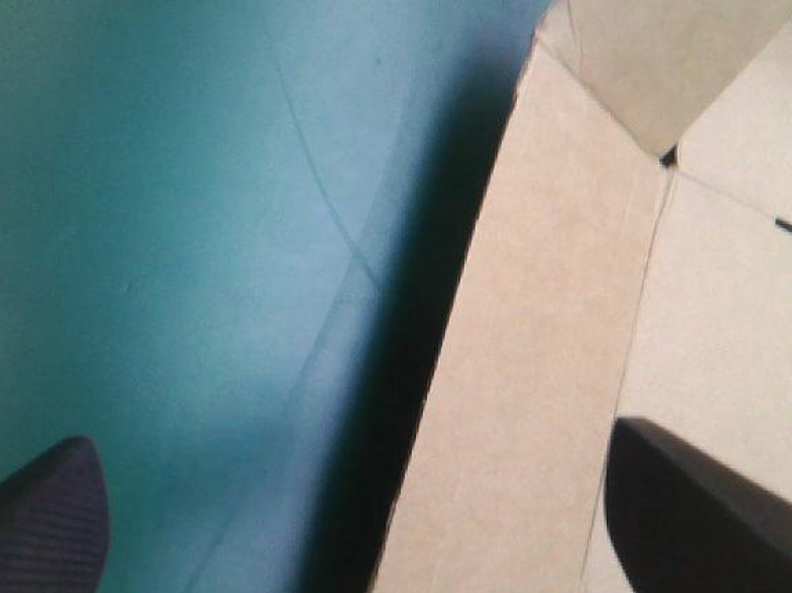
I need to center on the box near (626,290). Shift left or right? right
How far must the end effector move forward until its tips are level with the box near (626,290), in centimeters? 14.8
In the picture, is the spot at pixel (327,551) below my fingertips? yes
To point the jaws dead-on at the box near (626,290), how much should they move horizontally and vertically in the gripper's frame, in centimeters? 10.8 to the right / 2.0 down
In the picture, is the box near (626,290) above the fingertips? yes
